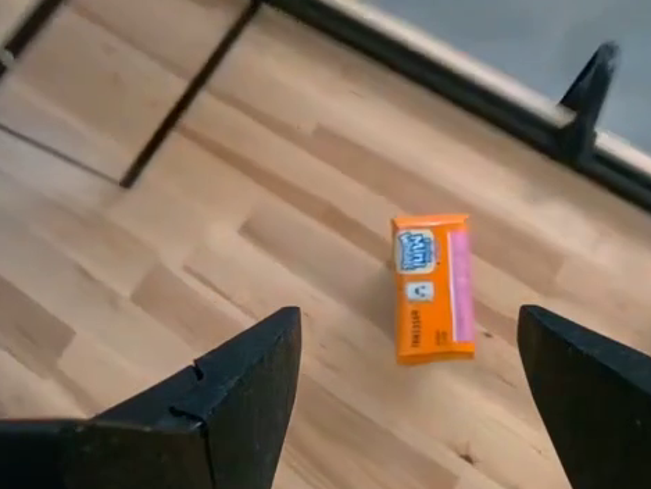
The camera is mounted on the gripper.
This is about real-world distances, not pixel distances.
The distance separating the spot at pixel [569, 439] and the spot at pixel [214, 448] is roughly 2.5 inches.
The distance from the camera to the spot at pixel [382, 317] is 13.6 inches.
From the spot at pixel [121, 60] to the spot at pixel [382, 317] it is 12.9 inches.
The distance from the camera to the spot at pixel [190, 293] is 14.7 inches.
